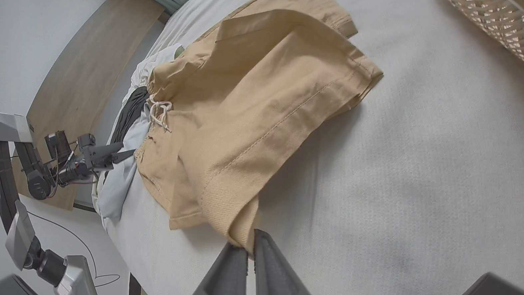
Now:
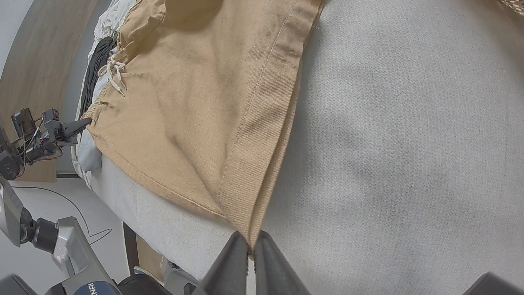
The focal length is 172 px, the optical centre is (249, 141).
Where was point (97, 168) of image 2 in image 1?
[117, 216]
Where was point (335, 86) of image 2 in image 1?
[394, 206]
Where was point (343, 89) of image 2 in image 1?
[402, 210]
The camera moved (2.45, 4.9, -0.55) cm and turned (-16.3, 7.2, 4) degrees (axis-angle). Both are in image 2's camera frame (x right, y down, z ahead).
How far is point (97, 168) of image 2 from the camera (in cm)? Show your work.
In image 1: (117, 216)
Lens distortion: too large to triangulate
Estimated depth ≈ 36.6 cm
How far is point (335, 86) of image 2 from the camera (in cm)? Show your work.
In image 1: (394, 206)
Lens distortion: too large to triangulate
Estimated depth ≈ 11.6 cm
